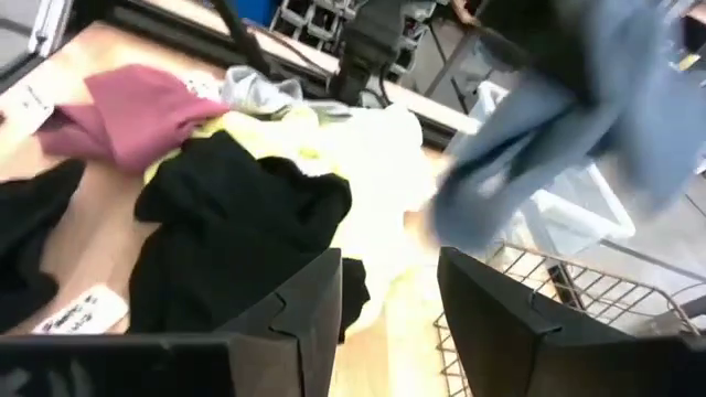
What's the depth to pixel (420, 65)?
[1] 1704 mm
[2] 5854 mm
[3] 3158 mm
3
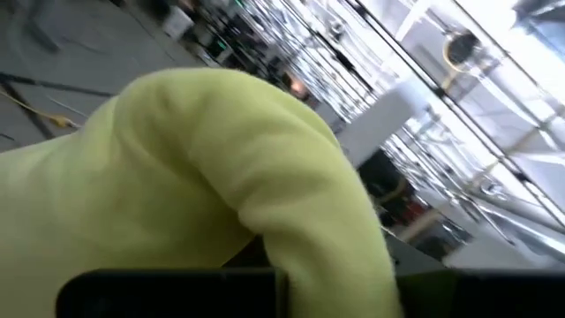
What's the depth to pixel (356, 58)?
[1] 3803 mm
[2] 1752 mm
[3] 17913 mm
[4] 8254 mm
1
